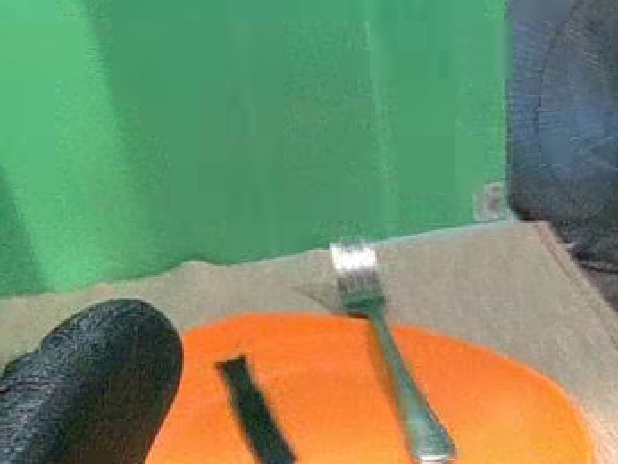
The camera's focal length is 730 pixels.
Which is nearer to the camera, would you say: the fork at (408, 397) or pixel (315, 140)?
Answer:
fork at (408, 397)
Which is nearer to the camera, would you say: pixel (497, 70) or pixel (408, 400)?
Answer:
pixel (408, 400)
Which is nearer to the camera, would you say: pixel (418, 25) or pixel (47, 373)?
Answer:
pixel (47, 373)
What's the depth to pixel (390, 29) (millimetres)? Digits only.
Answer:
444
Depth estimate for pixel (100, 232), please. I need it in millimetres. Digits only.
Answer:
486
